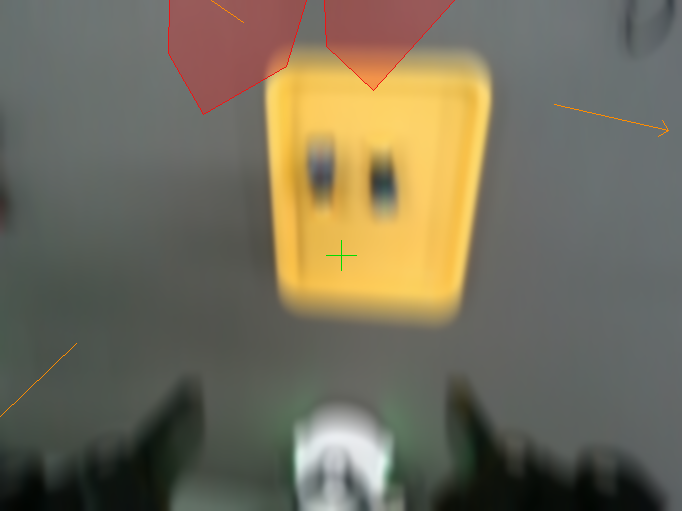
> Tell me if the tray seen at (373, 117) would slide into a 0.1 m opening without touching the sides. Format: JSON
{"result": false}
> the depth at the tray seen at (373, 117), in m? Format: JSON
{"result_m": 0.519}
